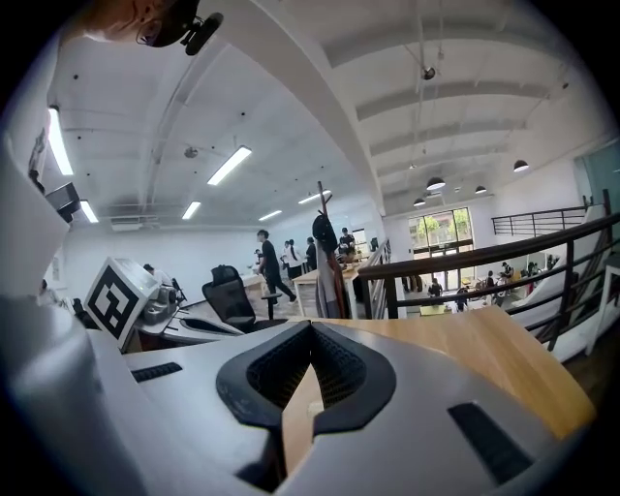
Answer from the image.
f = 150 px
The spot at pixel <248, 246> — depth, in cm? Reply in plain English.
In this image, the depth of the spot at pixel <248, 246> is roughly 582.1 centimeters.
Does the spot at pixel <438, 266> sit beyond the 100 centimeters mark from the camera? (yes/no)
no
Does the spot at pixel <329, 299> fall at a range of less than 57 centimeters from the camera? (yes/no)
no
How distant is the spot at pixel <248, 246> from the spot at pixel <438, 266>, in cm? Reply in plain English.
The distance separating the spot at pixel <438, 266> and the spot at pixel <248, 246> is roughly 617.4 centimeters.
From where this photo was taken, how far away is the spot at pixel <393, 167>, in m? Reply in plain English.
The distance from the camera to the spot at pixel <393, 167> is 4.324 meters.
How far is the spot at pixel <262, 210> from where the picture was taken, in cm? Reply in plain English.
The range from the camera to the spot at pixel <262, 210> is 597.3 centimeters.
